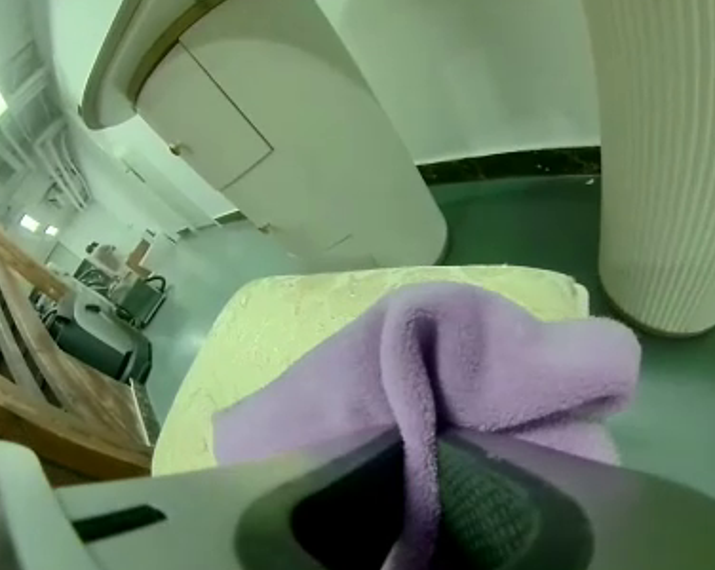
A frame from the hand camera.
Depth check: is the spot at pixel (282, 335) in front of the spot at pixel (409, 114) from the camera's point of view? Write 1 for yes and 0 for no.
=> 1
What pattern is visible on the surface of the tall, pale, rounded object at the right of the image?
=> Vertical ridges
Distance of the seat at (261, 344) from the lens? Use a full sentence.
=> By my estimate, the seat at (261, 344) is 22.7 centimetres from the camera.
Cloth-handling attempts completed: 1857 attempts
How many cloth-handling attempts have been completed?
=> A total of 1857 attempts have been completed.
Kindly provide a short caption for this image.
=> Gripper holding a purple cloth
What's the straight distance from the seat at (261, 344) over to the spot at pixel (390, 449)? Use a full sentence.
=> The distance of the seat at (261, 344) from the spot at pixel (390, 449) is about 16.3 centimetres.
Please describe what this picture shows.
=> A purple cloth is held at the gripper over a pale yellow padded surface, in a room with a curved white cabinet, a ribbed column-like object and a greenish floor.
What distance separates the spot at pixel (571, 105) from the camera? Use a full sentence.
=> The spot at pixel (571, 105) appears at a camera distance of 49.8 centimetres.
